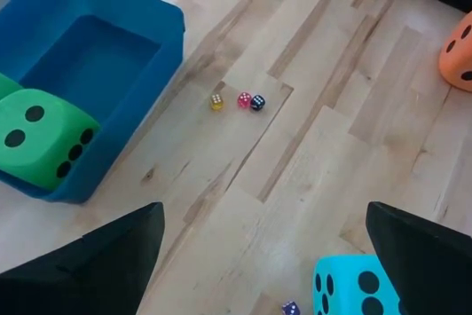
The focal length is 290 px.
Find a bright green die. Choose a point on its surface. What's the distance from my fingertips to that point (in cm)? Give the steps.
Where the fingertips would meet: pixel (267, 212), depth: about 11.0 cm
Bright green die: pixel (36, 131), depth: about 25.3 cm
Forward = object depth - fingertip depth = 25.3 - 11.0 = 14.3 cm
Right of the fingertips: about -19.2 cm
Down from the fingertips: about -4.6 cm
Straight-line distance = sqrt(forward^2 + right^2 + down^2) = sqrt(14.3^2 + (-19.2)^2 + (-4.6)^2) = 24.4 cm
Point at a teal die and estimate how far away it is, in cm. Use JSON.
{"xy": [356, 295], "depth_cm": 22.1}
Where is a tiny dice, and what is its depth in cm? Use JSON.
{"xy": [243, 100], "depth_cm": 36.3}
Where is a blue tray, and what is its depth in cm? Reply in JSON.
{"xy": [91, 50], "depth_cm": 38.5}
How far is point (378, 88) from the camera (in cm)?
39.0
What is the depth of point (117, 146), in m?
0.320
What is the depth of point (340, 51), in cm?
40.9
